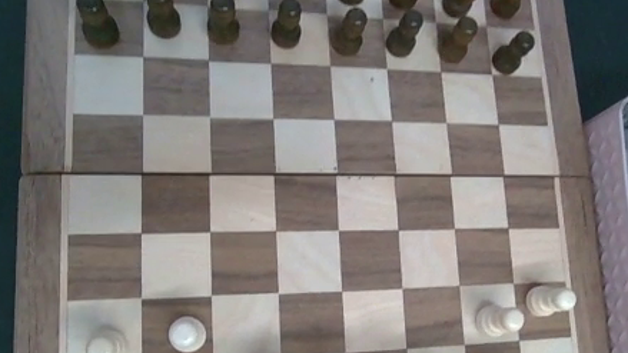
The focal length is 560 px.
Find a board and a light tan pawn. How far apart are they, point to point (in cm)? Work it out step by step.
Board: pixel (338, 213), depth ≈ 27.8 cm
Light tan pawn: pixel (544, 302), depth ≈ 28.2 cm
Offset in the image plane ≈ 11.2 cm
Depth offset = 28.2 - 27.8 = 0.4 cm
Straight-line distance = √(offset in the image plane² + depth offset²) = √(11.2² + 0.4²) = 11.2 cm
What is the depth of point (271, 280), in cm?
26.6
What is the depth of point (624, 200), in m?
0.292
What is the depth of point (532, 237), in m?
0.301
